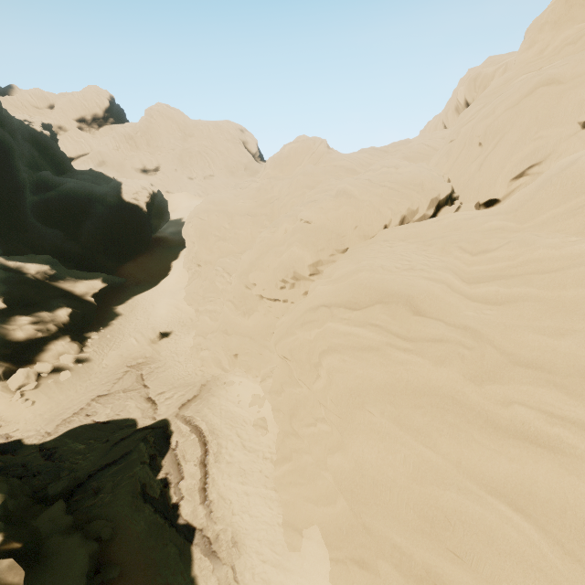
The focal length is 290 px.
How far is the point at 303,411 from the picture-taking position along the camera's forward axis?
12.6 meters

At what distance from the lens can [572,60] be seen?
14352 mm

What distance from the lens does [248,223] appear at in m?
28.5

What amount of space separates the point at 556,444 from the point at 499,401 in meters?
1.28

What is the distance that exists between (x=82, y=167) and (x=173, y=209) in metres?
25.8

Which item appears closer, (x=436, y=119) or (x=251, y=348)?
(x=251, y=348)

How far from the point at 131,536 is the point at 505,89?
30.9 m

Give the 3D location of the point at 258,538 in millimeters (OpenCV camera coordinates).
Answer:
(-1423, 10225, 12141)

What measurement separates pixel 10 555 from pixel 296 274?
14.9 meters

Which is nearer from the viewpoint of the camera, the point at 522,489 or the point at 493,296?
the point at 522,489

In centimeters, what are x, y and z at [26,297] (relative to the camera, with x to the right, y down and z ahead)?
(-2384, 45, 2617)

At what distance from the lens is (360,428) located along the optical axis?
28.4ft

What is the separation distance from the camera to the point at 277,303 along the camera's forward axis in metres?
19.6

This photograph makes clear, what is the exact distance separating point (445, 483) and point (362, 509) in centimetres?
263

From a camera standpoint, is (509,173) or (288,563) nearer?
(288,563)

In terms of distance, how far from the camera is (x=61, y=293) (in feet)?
97.5

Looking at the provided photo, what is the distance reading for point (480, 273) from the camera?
387 inches

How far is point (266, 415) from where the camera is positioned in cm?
1731

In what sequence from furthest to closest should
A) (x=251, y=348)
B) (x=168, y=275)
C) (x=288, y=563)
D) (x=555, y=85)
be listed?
(x=168, y=275)
(x=251, y=348)
(x=555, y=85)
(x=288, y=563)

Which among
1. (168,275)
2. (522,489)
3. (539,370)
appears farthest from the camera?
(168,275)

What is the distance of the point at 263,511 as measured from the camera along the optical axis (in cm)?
1297

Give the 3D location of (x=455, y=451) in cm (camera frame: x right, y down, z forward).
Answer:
(419, 407, 752)

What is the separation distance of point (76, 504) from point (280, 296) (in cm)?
1452
